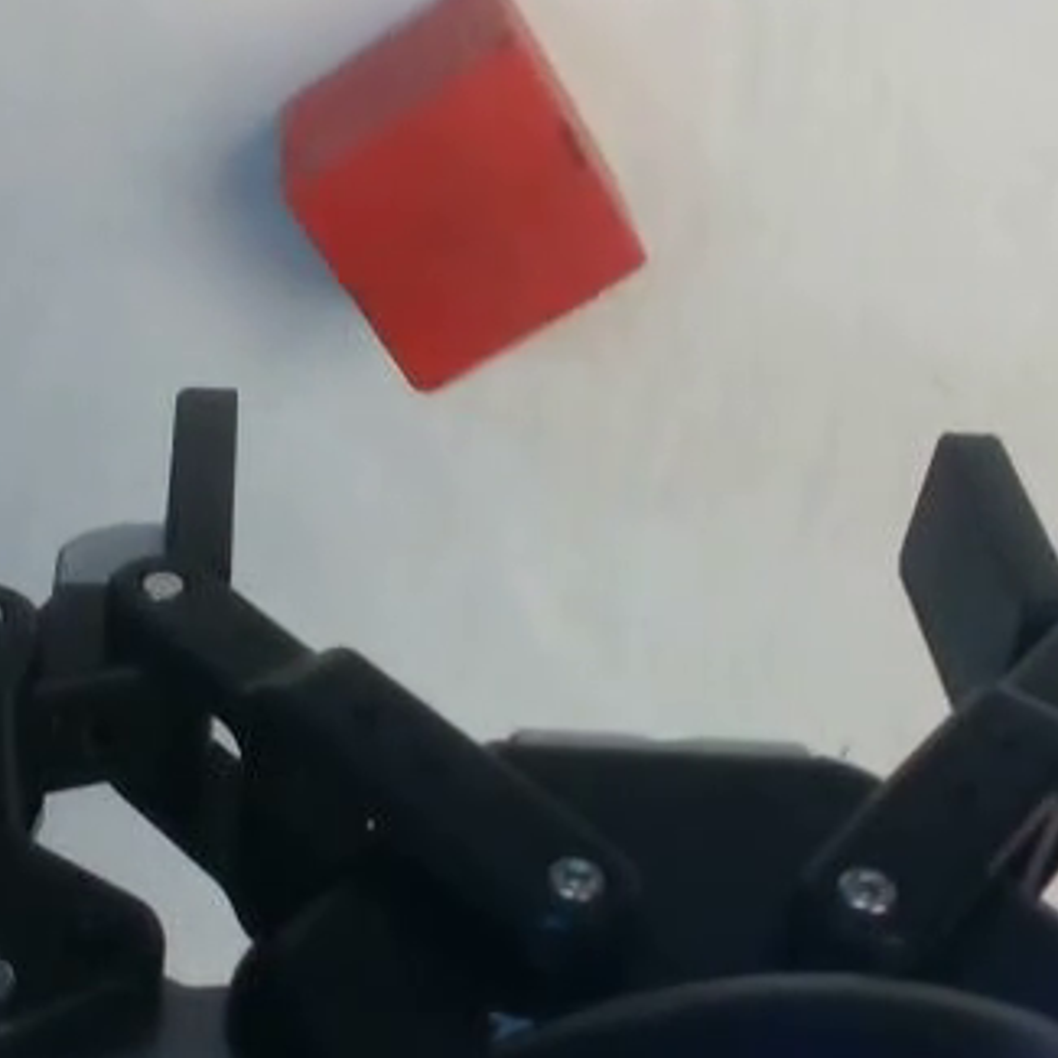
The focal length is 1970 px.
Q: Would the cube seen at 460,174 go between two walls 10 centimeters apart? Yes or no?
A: Yes.
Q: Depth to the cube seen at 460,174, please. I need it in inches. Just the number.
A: 14
